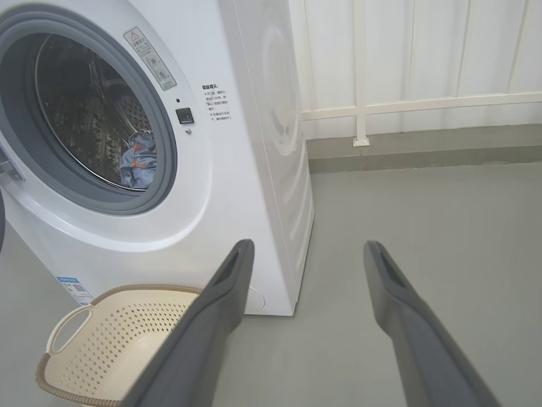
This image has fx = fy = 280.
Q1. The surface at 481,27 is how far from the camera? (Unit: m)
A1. I'd say 0.995 m.

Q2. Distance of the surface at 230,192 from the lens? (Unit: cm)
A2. I'd estimate 45.8 cm.

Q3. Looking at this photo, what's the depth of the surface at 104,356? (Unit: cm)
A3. Around 60.3 cm.

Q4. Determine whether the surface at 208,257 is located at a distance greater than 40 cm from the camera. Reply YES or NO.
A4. YES

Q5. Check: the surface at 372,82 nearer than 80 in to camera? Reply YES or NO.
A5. YES

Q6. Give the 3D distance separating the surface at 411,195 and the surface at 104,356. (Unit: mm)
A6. Roughly 1015 mm.

